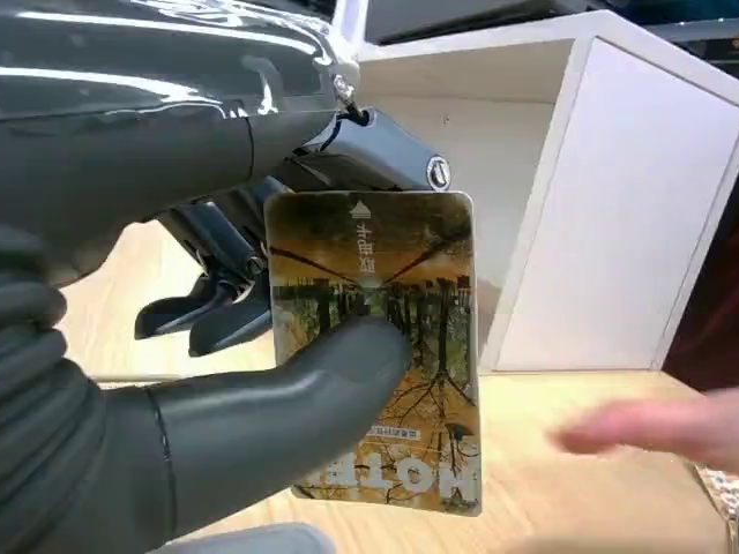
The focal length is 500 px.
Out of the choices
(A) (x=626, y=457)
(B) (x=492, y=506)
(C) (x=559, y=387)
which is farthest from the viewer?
(C) (x=559, y=387)

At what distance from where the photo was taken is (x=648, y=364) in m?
0.433

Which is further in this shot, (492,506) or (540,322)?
(540,322)

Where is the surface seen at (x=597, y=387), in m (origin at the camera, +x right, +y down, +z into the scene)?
(0.175, 0.085, 0.372)

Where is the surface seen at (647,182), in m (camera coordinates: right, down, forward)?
(0.208, -0.071, 0.361)

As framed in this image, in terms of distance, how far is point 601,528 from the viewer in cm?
21.8

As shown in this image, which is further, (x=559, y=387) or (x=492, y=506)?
(x=559, y=387)

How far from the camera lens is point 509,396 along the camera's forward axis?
1.066 feet

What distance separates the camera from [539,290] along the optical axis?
34.9 cm

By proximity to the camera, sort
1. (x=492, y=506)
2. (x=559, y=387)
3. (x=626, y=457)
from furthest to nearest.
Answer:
1. (x=559, y=387)
2. (x=626, y=457)
3. (x=492, y=506)

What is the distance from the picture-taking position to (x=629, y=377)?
1.338 ft

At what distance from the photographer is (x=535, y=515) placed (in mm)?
218

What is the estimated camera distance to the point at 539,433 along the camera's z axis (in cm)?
28.8

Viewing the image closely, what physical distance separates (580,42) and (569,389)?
0.780 ft

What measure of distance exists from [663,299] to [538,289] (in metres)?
0.148

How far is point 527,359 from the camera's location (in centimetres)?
36.7

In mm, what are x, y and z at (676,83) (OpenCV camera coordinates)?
(218, -138, 340)

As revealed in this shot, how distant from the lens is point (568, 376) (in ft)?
1.246

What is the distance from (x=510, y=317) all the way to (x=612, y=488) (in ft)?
0.429

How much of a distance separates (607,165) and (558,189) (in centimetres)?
4.6

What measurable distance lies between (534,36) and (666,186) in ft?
0.503

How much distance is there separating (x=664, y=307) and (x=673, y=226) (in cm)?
7.4
